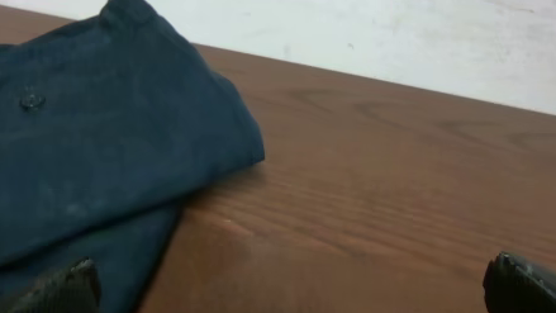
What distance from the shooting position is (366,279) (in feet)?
1.007

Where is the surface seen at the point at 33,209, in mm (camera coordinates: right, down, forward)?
(-131, 28, 227)

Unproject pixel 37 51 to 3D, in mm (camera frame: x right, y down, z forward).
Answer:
(-203, -89, 348)

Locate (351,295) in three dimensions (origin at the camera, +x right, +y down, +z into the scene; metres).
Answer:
(0.052, 0.098, 0.294)

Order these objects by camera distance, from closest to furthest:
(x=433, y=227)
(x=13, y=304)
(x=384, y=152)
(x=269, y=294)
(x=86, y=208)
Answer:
1. (x=13, y=304)
2. (x=86, y=208)
3. (x=269, y=294)
4. (x=433, y=227)
5. (x=384, y=152)

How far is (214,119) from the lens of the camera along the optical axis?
12.02 inches

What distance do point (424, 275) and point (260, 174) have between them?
0.165m

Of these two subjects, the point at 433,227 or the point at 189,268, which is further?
the point at 433,227

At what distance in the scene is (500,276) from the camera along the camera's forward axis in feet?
0.294

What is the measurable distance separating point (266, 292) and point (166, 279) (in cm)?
6.8

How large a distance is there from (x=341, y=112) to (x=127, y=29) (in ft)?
0.872

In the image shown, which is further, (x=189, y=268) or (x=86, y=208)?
(x=189, y=268)

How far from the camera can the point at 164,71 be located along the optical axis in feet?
1.059

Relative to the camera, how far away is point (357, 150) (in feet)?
1.453

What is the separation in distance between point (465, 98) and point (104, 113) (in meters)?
0.508

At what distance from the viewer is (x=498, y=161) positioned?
0.467 m

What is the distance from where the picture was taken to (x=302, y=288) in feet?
0.962

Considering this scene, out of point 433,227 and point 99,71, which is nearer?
point 99,71

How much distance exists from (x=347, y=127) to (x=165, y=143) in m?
0.256

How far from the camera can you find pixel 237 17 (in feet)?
1.900

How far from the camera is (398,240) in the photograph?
0.344 meters

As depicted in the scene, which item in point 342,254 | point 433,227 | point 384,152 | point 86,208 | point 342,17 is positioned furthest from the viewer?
point 342,17

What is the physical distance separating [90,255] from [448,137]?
1.357 ft
